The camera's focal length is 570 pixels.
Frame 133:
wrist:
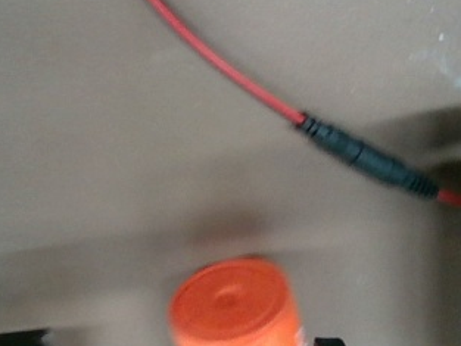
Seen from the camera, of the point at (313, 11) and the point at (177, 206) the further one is the point at (177, 206).
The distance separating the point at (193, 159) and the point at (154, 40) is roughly 4.7cm.
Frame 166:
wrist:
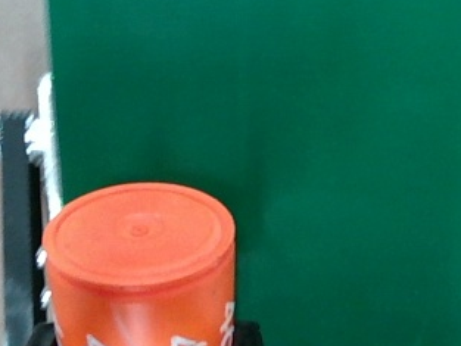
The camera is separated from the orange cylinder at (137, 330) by 12.1cm.
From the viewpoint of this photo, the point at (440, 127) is 18.7cm away.
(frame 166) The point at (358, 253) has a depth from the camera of 19.5cm.
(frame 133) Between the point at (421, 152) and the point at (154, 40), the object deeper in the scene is the point at (421, 152).
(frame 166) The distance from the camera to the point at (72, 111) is 17.4cm.
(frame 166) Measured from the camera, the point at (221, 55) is 17.5cm away.
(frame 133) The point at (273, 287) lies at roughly 21.4cm from the camera.
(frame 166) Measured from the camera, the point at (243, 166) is 18.4cm away.
